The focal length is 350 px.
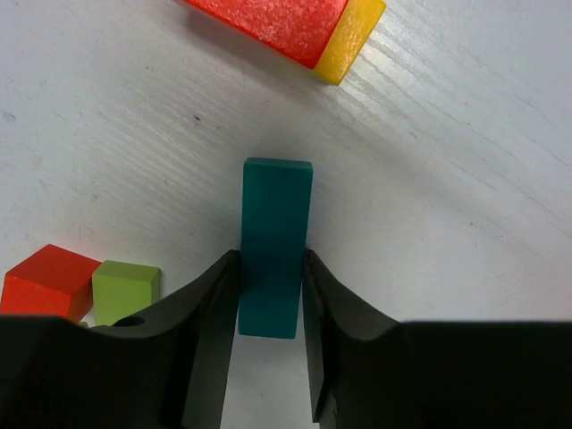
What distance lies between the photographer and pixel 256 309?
14.7cm

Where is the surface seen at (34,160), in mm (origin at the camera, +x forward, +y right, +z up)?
(136, -99, 23)

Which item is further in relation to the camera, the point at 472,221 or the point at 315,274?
the point at 472,221

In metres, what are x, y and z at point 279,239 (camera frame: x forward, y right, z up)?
(0.136, -0.003, -0.007)

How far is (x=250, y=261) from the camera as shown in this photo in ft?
0.457

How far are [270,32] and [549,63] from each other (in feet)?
0.355

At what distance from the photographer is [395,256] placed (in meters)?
0.150

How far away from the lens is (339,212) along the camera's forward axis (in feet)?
0.469

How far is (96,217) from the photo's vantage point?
0.144m

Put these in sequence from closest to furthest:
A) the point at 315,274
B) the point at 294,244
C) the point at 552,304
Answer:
the point at 315,274
the point at 294,244
the point at 552,304

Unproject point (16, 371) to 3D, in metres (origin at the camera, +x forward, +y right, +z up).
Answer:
(0.031, -0.024, -0.014)

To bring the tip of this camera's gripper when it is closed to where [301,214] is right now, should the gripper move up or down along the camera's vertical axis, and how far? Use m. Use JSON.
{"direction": "up", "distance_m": 0.019}

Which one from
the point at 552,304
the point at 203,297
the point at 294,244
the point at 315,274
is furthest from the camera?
the point at 552,304

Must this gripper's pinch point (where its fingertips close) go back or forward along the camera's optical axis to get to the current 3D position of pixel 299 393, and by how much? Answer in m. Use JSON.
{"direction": "forward", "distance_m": 0.029}

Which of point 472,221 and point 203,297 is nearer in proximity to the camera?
point 203,297

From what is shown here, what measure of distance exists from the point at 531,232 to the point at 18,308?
0.208 metres

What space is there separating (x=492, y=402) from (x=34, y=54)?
0.523 ft

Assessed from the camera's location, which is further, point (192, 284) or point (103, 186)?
point (103, 186)

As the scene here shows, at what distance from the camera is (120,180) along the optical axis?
0.454ft

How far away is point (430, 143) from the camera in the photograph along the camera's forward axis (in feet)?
0.436

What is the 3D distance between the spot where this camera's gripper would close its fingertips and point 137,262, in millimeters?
59

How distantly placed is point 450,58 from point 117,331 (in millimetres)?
132

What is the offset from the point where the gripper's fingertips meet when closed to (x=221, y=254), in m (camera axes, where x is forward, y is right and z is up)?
(0.001, -0.022, 0.002)

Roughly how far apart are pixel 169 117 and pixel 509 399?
13.0cm

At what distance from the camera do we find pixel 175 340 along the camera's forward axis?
62 millimetres

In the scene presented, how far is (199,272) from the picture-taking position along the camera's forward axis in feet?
0.502

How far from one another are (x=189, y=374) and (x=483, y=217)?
129 millimetres
